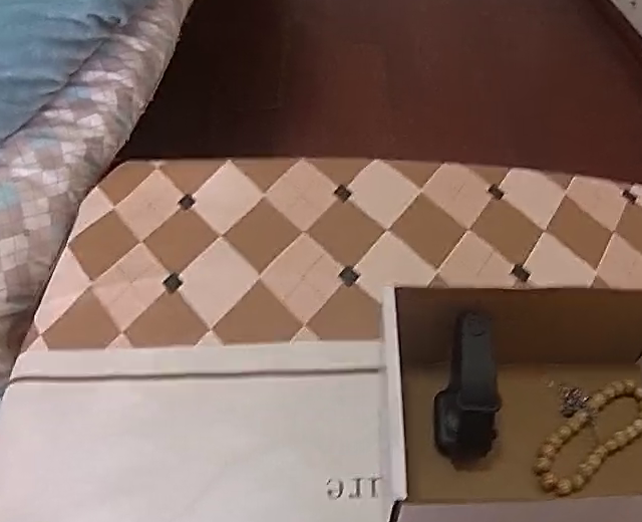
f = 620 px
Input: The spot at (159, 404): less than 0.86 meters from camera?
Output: Yes
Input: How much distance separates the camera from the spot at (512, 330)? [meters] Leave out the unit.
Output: 0.347
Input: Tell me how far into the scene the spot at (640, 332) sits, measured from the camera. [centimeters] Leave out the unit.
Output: 34.4
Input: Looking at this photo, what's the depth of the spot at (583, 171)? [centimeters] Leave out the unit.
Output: 123.0
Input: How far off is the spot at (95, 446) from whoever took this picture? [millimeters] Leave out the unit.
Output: 339
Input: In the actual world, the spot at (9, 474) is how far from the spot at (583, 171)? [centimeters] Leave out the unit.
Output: 122.1
